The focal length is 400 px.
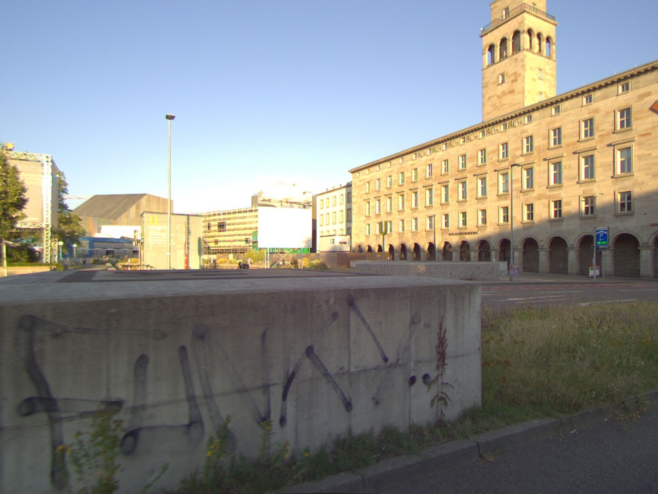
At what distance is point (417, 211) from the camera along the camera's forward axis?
226ft

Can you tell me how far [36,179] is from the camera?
2940 cm

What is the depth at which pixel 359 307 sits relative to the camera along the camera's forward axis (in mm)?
2887

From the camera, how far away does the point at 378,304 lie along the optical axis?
297 cm

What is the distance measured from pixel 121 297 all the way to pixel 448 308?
2.41 metres

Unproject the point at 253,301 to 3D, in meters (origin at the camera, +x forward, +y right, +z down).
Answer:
(2.51, -0.47, 0.33)

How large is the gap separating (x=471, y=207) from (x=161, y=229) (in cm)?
4643

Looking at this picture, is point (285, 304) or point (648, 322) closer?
point (285, 304)

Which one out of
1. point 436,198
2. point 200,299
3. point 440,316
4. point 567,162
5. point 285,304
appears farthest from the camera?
point 436,198

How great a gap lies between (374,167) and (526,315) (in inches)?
2901

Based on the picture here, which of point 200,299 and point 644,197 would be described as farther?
point 644,197

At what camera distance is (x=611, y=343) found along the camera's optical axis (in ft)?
17.0

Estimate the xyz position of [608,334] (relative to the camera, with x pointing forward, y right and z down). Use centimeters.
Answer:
(544, 374, 113)

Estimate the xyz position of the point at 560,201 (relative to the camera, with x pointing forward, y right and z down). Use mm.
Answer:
(47470, 27022, -5053)

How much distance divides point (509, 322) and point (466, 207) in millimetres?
55879

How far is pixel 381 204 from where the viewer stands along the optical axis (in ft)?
256

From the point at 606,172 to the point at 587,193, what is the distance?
276 centimetres

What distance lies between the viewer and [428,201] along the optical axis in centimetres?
6661

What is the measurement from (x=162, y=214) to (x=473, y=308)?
24076mm

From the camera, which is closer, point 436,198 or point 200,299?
point 200,299

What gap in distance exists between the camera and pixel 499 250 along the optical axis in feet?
190

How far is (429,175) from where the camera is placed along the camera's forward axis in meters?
66.6

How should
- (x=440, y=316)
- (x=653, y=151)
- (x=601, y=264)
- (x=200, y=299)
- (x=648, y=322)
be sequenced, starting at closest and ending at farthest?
(x=200, y=299)
(x=440, y=316)
(x=648, y=322)
(x=653, y=151)
(x=601, y=264)
